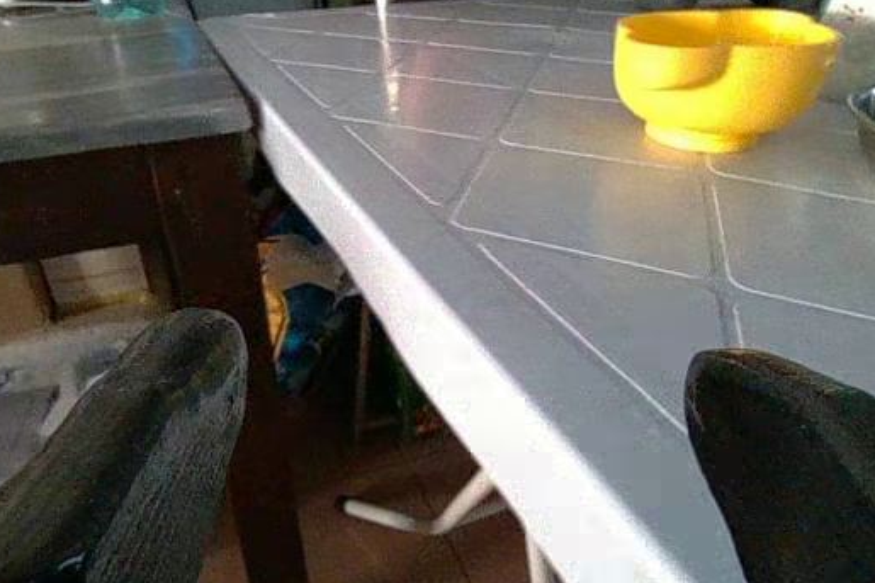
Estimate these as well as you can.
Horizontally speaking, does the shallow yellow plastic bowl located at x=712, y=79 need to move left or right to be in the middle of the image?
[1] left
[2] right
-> 1
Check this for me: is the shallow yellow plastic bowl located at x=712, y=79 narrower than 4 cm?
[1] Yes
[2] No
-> 2
